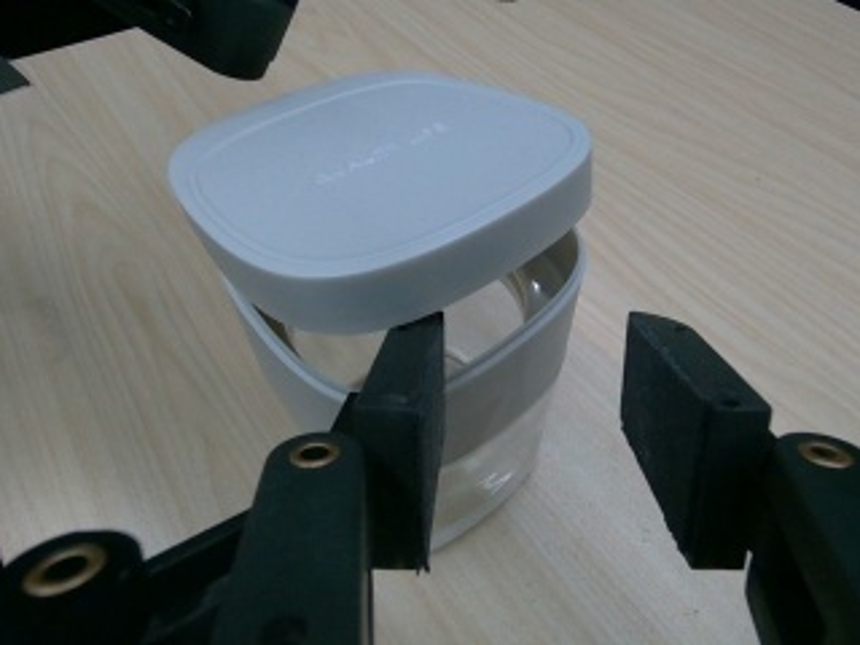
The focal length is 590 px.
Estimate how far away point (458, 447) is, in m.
0.133
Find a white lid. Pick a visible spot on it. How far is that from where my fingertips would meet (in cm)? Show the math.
Where the fingertips would meet: pixel (531, 356), depth ≈ 11.2 cm
White lid: pixel (380, 189), depth ≈ 11.8 cm
Ahead = object depth - fingertip depth = 11.8 - 11.2 = 0.6 cm
Right of the fingertips ≈ -3.0 cm
Down from the fingertips ≈ -3.3 cm
Straight-line distance = √(ahead² + right² + down²) = √(0.6² + (-3.0)² + (-3.3)²) = 4.5 cm
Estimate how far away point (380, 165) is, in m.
0.110
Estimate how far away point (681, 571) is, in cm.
19.0
